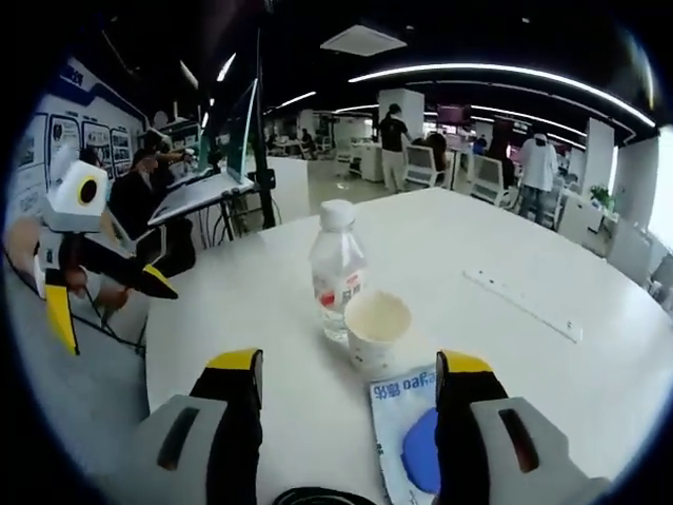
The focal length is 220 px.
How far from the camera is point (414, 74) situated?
12.051 feet

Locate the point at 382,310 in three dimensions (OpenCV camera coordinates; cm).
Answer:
(4.8, 6.1, 22.4)

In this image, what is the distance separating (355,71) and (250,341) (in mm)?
5671

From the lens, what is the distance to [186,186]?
0.627m

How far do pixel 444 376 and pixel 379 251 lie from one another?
40.6cm

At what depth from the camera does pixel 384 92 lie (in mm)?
4692

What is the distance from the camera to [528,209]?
6.055ft

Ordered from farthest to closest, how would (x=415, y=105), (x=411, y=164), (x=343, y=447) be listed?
(x=415, y=105) → (x=411, y=164) → (x=343, y=447)

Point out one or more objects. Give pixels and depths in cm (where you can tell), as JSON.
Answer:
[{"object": "paper cup", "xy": [374, 328], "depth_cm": 20.4}, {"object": "long white strip", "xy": [522, 304], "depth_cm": 29.2}, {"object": "clear water bottle", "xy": [336, 276]}, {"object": "blue-and-white packet", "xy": [411, 442], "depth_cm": 14.5}, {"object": "seated person", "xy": [142, 189]}]

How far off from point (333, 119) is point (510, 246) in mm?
5522

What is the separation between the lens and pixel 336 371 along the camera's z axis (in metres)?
0.238

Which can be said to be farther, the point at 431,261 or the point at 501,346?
the point at 431,261

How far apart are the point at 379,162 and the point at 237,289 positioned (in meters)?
4.058

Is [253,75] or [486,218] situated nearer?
[253,75]

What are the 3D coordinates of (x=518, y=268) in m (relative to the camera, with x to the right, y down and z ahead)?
(0.416, 0.035, 0.384)

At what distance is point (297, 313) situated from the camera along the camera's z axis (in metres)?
0.327

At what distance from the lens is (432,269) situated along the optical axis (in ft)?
1.337

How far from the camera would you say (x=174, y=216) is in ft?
1.261
